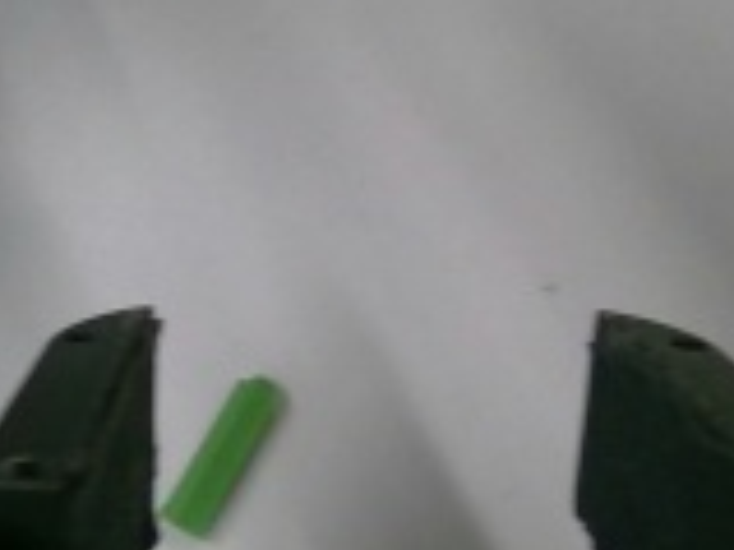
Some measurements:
[request] If you measured straight from the green stick @ (223, 455) to the spot at pixel (542, 473) with a ruler, what would you get? Roughly is fine.
[reply] That's roughly 5 cm.
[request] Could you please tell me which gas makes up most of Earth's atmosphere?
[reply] Nitrogen
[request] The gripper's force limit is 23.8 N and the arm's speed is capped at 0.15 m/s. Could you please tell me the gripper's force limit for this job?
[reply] 23.8 N
[request] The spot at pixel (542, 473) — depth? Roughly is fine.
[reply] Roughly 14 cm.
[request] How far away from the viewer does the spot at pixel (302, 404) sit? Roughly is fine.
[reply] I'd say 15 cm.
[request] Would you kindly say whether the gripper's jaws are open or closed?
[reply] Open
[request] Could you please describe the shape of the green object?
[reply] Short, straight stick
[request] How far off is the green stick @ (223, 455) from whoever took this picture? Roughly is fine.
[reply] The green stick @ (223, 455) sits about 15 cm away.
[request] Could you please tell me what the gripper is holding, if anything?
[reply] Nothing
